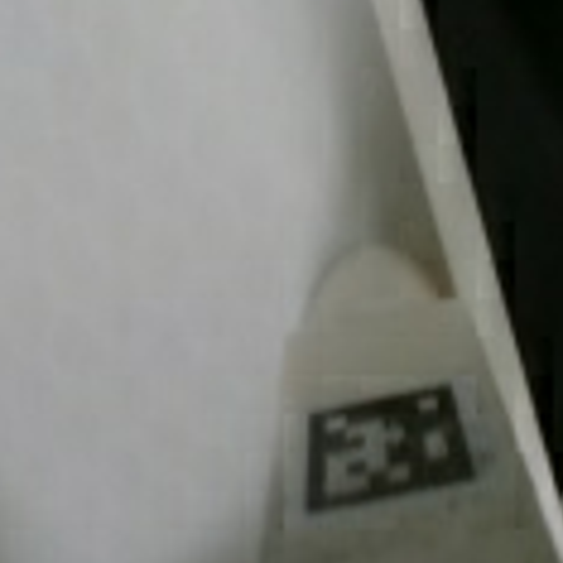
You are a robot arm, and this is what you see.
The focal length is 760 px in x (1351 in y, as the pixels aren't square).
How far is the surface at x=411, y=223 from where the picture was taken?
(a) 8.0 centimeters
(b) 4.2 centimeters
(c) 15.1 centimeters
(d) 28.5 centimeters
(c) 15.1 centimeters
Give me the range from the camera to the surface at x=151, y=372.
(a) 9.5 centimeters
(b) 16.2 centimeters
(b) 16.2 centimeters
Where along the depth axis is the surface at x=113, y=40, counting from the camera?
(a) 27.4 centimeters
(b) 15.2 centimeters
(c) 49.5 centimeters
(b) 15.2 centimeters
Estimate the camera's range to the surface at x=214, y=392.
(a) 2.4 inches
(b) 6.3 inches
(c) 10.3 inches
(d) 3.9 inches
(b) 6.3 inches
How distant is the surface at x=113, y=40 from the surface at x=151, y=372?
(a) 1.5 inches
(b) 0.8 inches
(a) 1.5 inches
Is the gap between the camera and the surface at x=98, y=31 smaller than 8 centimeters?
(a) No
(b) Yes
(a) No
